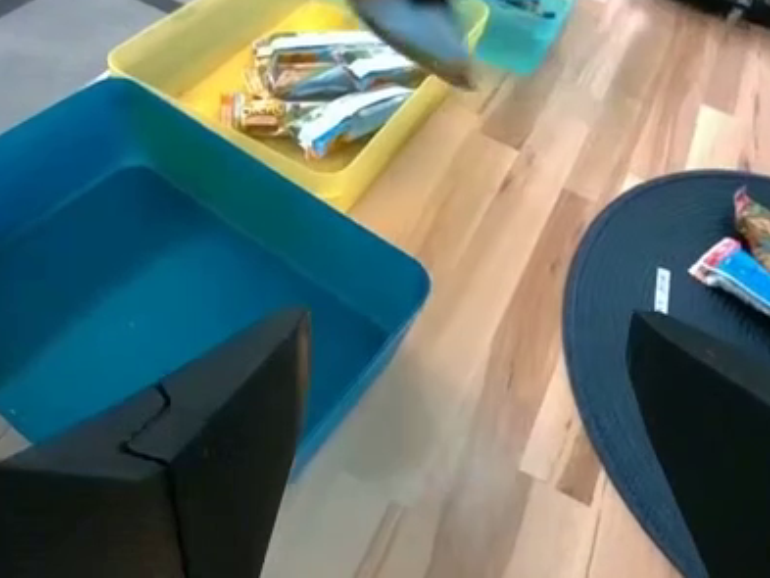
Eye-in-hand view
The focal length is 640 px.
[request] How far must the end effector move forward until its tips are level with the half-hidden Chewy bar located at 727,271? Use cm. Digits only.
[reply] 31.9
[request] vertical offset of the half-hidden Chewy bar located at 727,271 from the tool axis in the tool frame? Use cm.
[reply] 12.6 down
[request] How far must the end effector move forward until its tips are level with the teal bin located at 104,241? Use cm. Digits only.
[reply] 27.9
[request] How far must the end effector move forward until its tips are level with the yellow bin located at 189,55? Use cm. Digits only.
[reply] 39.8
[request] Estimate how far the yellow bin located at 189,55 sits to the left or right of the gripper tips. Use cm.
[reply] 19.1 to the left
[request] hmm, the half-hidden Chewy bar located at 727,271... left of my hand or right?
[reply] right
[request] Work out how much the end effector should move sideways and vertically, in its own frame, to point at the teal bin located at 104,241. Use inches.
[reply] 8.5 to the left; 3.5 down
